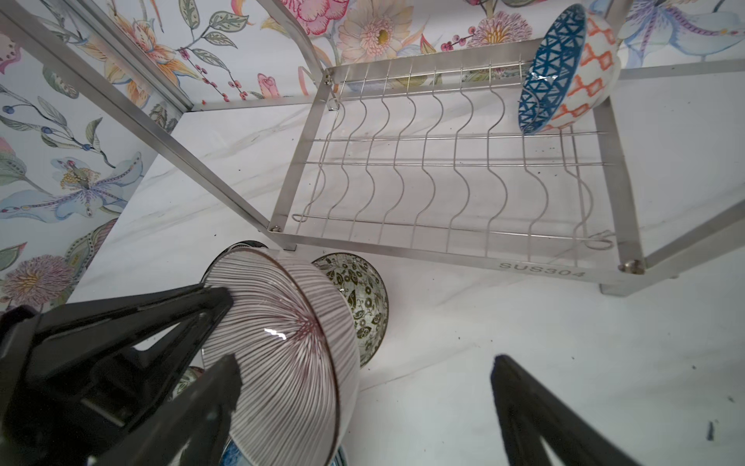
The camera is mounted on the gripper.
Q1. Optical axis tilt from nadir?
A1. 28 deg

